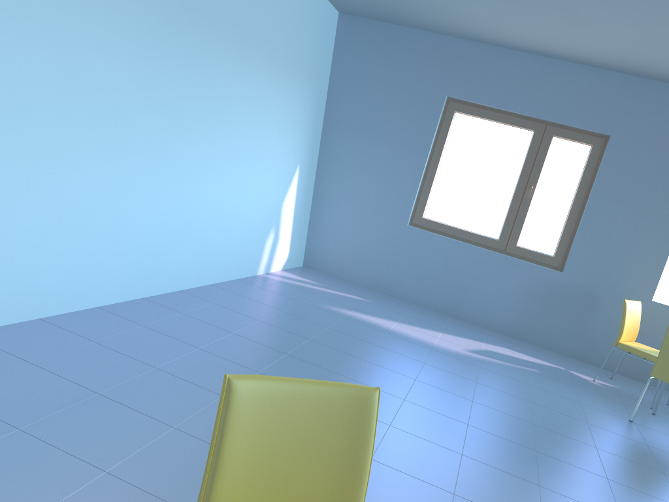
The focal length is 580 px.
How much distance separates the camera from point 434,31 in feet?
17.5

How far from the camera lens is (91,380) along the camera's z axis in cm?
239

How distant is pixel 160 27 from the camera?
3060mm

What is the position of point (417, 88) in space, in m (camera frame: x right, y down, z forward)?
(0.79, -1.53, 5.47)

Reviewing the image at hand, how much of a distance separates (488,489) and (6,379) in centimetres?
197

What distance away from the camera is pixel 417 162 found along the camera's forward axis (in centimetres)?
553

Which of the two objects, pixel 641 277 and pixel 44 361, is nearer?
pixel 44 361

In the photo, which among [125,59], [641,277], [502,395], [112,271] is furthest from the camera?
[641,277]

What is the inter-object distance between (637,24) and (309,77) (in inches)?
104

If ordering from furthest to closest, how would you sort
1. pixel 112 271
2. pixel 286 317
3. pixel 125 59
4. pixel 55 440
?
pixel 286 317, pixel 112 271, pixel 125 59, pixel 55 440

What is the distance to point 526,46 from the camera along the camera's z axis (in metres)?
4.99

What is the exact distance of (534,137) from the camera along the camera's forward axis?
5.25 metres

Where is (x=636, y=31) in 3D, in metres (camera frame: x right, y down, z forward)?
(2.03, -1.48, 3.89)

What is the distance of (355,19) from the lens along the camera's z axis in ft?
18.4

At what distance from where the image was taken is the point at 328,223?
5825 mm

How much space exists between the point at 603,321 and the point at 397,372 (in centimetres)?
257

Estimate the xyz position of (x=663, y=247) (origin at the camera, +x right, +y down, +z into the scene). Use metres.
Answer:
(2.82, -0.03, 4.97)

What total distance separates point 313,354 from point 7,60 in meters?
2.13

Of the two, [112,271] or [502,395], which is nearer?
[112,271]

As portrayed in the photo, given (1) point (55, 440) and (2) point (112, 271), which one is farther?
(2) point (112, 271)

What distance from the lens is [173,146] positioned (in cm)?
338

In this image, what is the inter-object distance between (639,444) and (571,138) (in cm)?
276

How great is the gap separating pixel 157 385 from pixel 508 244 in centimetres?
380
